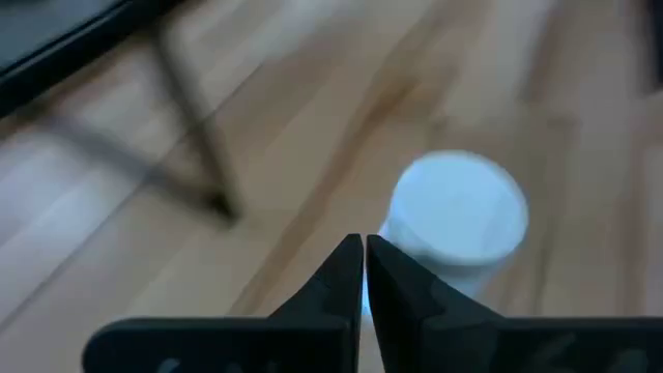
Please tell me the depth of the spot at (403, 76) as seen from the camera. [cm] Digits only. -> 26.1
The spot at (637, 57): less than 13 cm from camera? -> No.
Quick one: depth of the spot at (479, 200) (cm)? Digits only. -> 9.8
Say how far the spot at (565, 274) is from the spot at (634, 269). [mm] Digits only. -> 37
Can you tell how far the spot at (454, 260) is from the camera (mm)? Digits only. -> 89
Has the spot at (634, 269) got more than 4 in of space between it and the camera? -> Yes.
